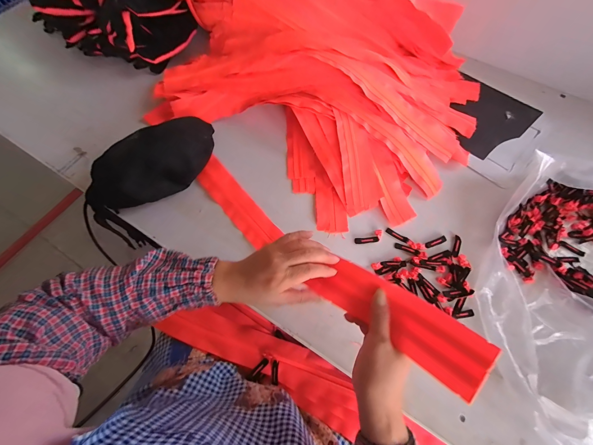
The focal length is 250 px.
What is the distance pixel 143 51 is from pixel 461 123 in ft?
2.704

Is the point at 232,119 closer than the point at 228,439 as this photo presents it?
No

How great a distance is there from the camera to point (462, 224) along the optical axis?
1.729 feet

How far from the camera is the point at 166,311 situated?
33.1 cm

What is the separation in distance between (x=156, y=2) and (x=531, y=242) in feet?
3.291

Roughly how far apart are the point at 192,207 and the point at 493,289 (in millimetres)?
598

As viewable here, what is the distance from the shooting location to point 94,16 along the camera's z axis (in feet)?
2.137

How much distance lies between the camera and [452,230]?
20.38 inches

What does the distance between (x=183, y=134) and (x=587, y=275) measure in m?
0.813

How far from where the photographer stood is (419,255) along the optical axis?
1.605 feet

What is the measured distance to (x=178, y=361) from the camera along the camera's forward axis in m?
0.437

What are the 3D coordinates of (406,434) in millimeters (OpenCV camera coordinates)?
(117, 225, 268)

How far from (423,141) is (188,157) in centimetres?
50.1

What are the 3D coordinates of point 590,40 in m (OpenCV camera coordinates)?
(0.721, -0.446, 0.619)

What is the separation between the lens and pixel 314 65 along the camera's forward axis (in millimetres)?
525

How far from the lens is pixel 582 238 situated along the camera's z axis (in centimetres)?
50.1

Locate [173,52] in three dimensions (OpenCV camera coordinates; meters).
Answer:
(-0.333, -0.460, 0.688)

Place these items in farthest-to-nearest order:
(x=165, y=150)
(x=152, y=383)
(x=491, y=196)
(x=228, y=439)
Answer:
(x=491, y=196)
(x=165, y=150)
(x=152, y=383)
(x=228, y=439)

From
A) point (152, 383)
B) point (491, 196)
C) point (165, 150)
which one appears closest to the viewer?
point (152, 383)

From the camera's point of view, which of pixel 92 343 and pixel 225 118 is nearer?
pixel 92 343

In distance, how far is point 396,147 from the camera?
0.522 metres

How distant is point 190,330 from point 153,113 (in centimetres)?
52.0

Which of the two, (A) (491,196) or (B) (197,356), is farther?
(A) (491,196)
